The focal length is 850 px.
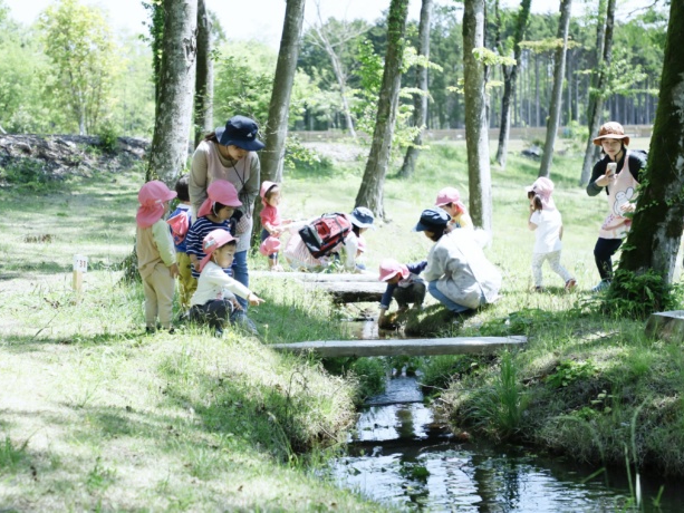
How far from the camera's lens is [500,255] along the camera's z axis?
53.7ft

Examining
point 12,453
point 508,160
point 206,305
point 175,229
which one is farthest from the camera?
point 508,160

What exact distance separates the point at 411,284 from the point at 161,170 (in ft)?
11.0

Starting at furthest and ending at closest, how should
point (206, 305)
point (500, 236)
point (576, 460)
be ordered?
1. point (500, 236)
2. point (206, 305)
3. point (576, 460)

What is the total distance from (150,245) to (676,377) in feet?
15.2

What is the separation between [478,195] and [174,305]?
7.86 m

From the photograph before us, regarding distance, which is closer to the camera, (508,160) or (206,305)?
(206,305)

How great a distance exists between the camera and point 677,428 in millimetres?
6316

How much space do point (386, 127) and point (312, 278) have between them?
24.2 feet

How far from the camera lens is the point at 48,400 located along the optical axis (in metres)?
5.65

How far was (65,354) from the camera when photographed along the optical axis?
699 centimetres

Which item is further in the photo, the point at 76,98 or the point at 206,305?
the point at 76,98

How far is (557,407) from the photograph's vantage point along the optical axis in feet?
23.1

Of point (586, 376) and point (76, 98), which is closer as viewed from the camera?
point (586, 376)

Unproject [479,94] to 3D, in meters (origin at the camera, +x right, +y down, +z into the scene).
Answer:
(2.45, -2.89, 15.20)

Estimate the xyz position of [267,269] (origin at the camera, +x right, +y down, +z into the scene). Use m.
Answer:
(-1.14, 0.20, 13.07)

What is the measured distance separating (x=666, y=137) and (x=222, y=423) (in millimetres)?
5081

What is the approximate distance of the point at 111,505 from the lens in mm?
4187

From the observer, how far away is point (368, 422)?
7623 mm

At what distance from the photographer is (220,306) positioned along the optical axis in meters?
7.69

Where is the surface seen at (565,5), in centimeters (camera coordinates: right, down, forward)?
(799, -901, 3052)

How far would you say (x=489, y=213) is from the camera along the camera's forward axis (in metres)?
15.6

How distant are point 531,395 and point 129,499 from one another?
4043 mm
